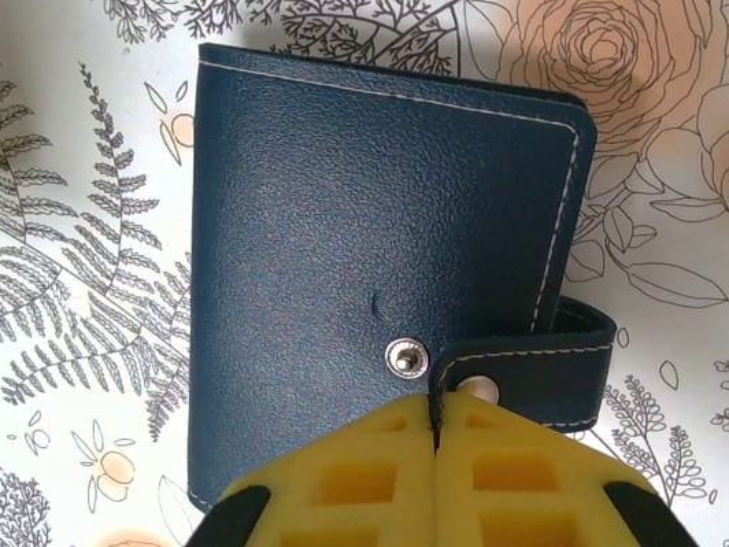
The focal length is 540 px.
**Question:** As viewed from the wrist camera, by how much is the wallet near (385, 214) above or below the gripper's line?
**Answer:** 31 mm up

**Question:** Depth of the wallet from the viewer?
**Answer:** 97 mm

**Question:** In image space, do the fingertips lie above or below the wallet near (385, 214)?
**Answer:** below

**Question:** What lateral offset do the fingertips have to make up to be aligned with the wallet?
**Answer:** 9 mm left

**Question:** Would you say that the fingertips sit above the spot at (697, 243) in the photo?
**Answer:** no

